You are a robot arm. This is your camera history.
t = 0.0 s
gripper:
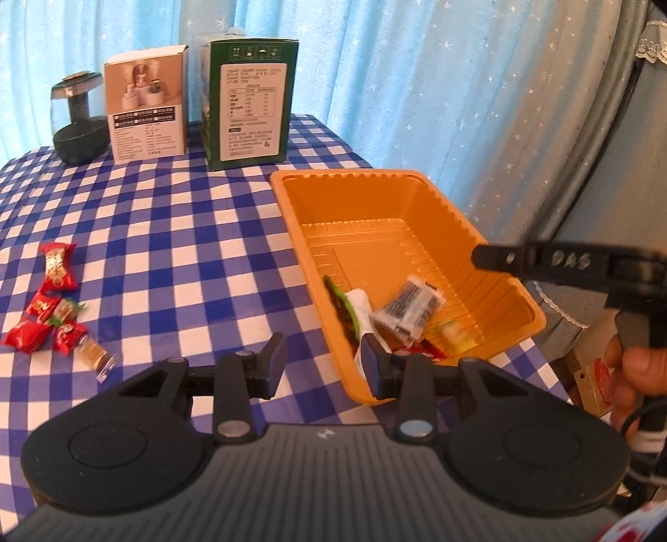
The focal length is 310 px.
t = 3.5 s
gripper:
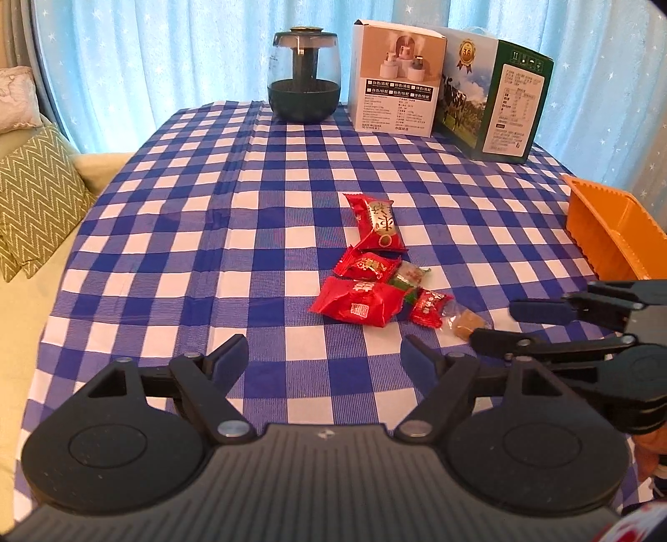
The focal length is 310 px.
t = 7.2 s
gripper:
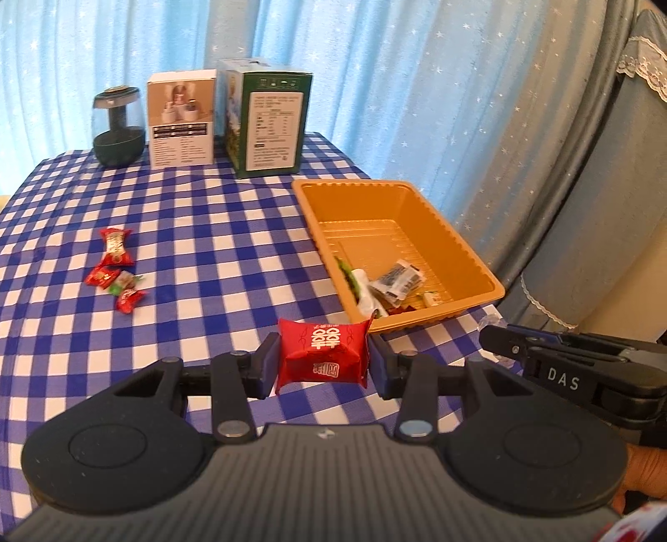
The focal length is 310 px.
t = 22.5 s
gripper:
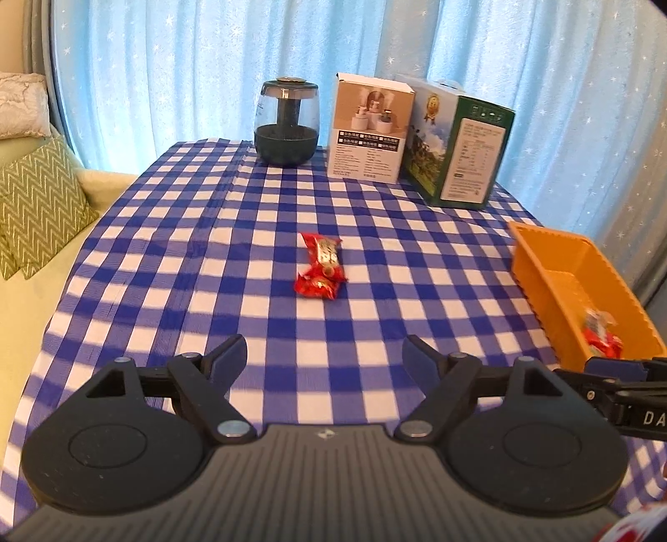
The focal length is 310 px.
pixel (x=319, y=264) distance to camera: 0.335 m.
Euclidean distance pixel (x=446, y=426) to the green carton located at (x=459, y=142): 0.483 m.
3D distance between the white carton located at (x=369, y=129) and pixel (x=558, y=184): 0.675 m.
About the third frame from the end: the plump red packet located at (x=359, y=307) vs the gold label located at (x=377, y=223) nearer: The plump red packet.
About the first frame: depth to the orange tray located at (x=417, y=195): 0.405 m.
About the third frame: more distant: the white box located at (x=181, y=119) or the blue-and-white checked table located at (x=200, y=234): The white box.
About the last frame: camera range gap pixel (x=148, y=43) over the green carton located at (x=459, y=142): 0.214 m.
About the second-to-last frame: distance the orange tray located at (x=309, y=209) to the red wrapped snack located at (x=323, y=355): 0.288 m.
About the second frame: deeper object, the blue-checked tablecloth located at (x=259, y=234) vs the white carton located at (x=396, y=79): The white carton.
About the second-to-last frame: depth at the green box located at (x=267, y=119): 0.495 m.
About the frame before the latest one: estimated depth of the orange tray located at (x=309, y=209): 0.401 m.
